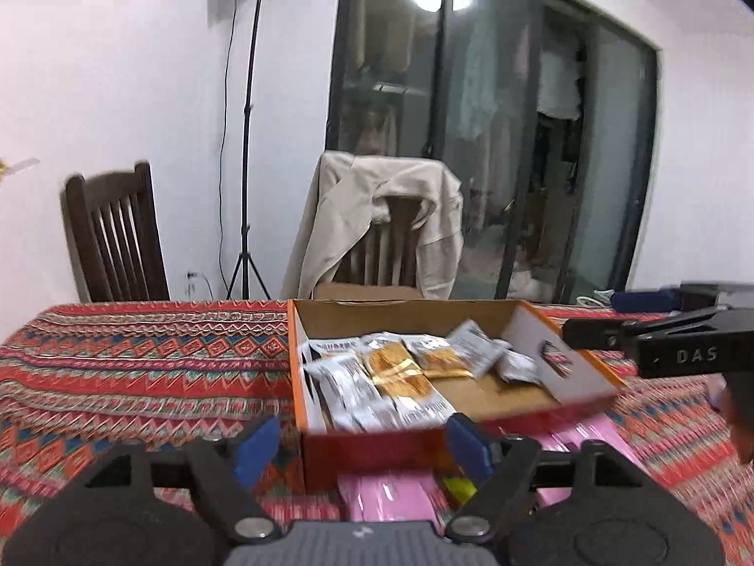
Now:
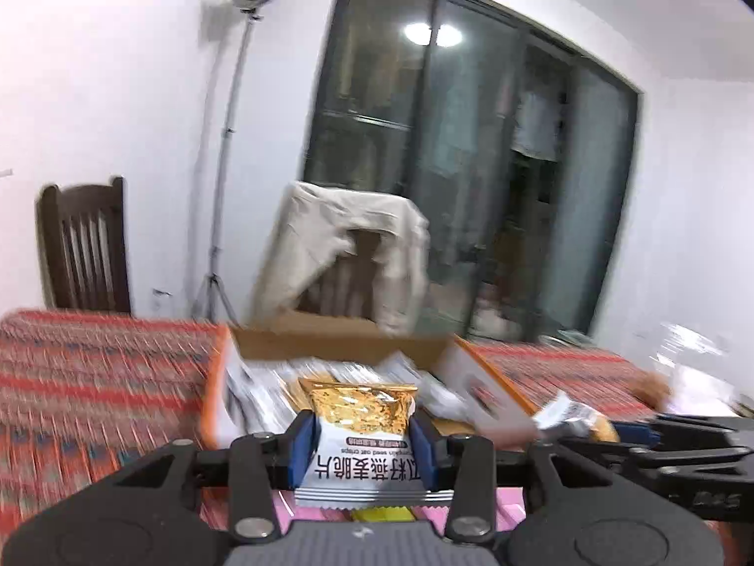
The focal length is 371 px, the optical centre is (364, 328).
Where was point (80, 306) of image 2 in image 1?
[115, 295]
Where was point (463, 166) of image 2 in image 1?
[487, 129]
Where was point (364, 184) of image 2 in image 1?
[390, 152]
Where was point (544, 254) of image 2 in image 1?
[575, 214]
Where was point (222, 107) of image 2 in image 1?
[239, 85]
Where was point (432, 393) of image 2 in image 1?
[507, 357]
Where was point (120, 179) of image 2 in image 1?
[143, 165]
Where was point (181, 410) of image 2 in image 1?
[248, 395]
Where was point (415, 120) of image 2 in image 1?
[436, 85]
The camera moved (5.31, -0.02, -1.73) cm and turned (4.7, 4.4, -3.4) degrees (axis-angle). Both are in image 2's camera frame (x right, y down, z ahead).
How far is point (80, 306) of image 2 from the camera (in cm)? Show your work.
Same point in image 1: (115, 295)
Lens distortion: too large to triangulate
Depth ~ 69.7 cm
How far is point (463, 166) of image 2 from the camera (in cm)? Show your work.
Same point in image 1: (487, 129)
Lens distortion: too large to triangulate
Depth ~ 223.0 cm
